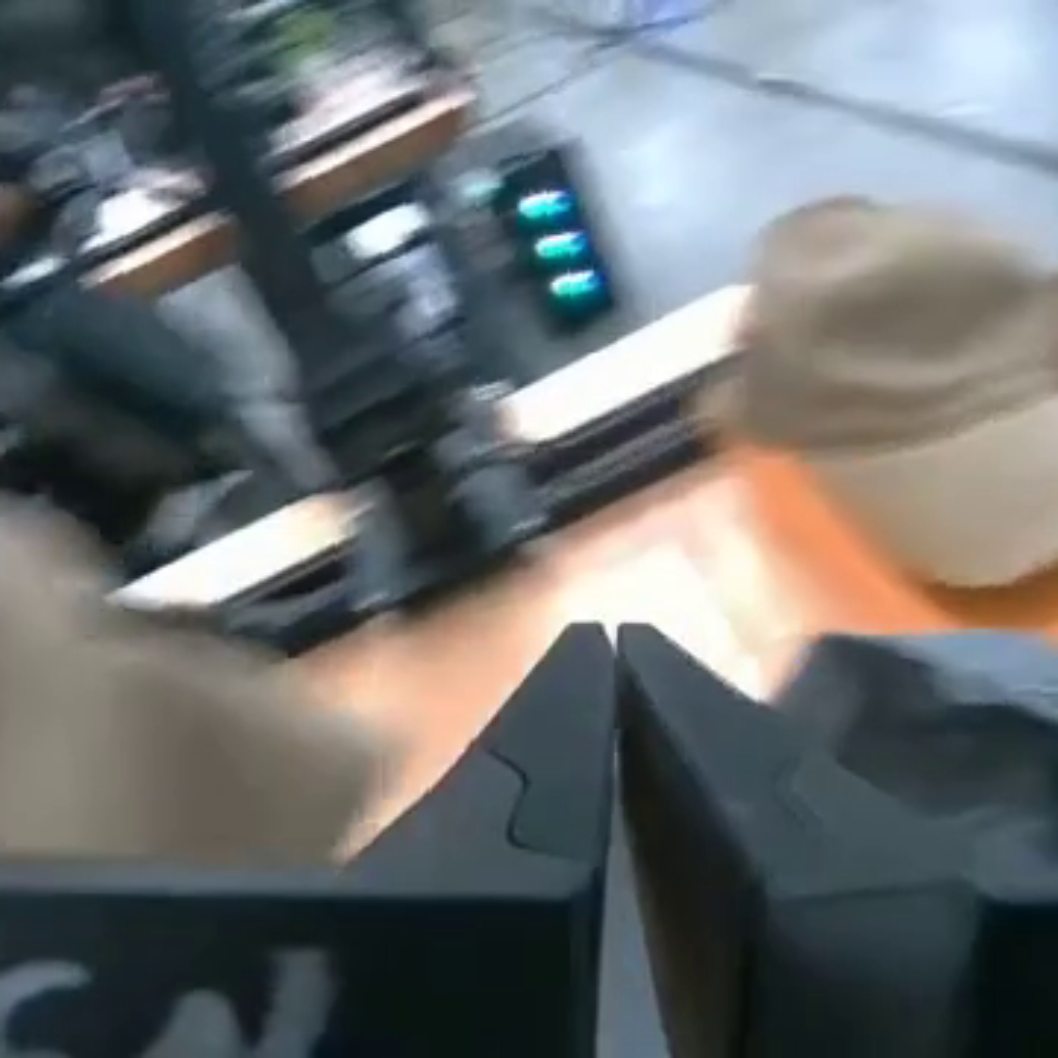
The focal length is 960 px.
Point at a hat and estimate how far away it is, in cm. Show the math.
Pixel: (912, 333)
Endpoints: (847, 514), (1049, 276)
Apparent size = sqrt((1049 - 847)**2 + (514 - 276)**2) = 312 px
True size ~ 15.4 cm
Distance = focal length * true size / apparent size = 960 * 15.4 / 312 = 47.4 cm
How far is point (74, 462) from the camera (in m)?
0.189
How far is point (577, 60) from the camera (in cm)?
476.7
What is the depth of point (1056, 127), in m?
2.555
